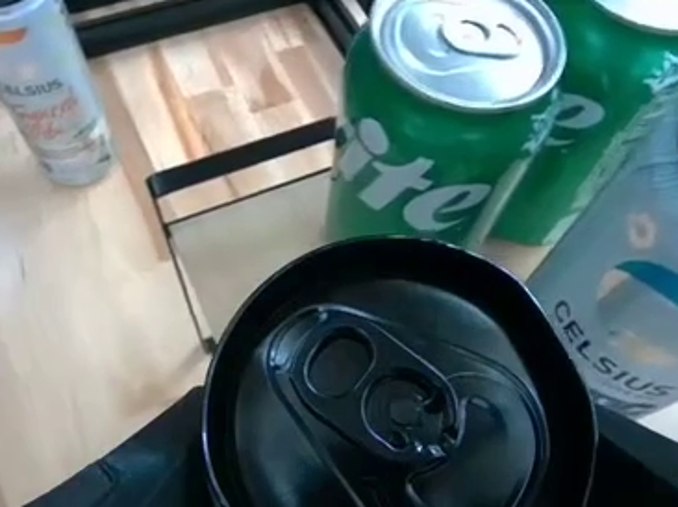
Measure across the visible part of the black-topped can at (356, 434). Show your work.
Actual span ~ 5.6 cm
Endpoints: (204, 434), (595, 434)
Span in the image = 595 - 204 = 391 px
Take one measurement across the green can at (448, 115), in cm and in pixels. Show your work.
Actual span ~ 6.1 cm
Endpoints: (341, 104), (549, 126)
Span in the image = sqrt((549 - 341)**2 + (126 - 104)**2) = 209 px
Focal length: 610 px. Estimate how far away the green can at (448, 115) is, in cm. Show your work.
Depth = focal length * actual span / span in the image = 610 * 6.1 / 209 = 17.8 cm
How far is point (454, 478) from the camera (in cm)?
8.0
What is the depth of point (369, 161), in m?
0.182
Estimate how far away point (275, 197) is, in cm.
28.3
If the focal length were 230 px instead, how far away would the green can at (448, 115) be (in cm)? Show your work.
Depth = focal length * actual span / span in the image = 230 * 6.1 / 209 = 6.7 cm
